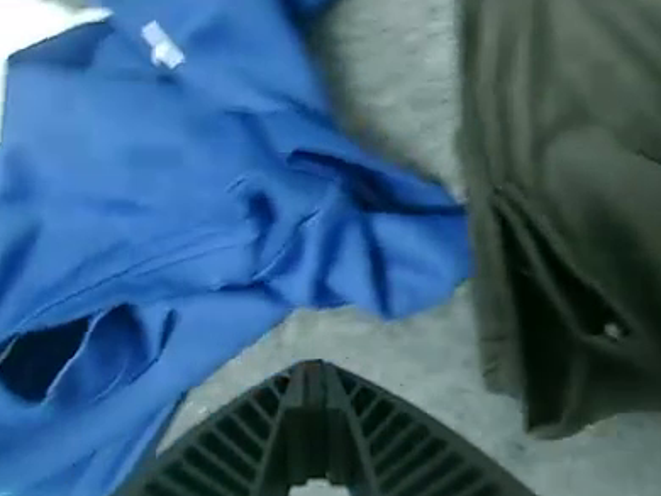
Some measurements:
Query: Out of the spot at pixel 595,339 and the spot at pixel 353,95, which is closer in?
Result: Pretty sure it's the spot at pixel 595,339.
Query: camera to the spot at pixel 263,105 distance pls
Result: I'd estimate 0.261 meters.
Query: The spot at pixel 629,405 is how far from the camera?
Result: I'd estimate 0.250 meters.
Query: What's the distance to the spot at pixel 449,241 from the camera position?
Result: I'd estimate 0.265 meters.
Query: what depth is the spot at pixel 173,200 at
Result: About 0.278 meters.
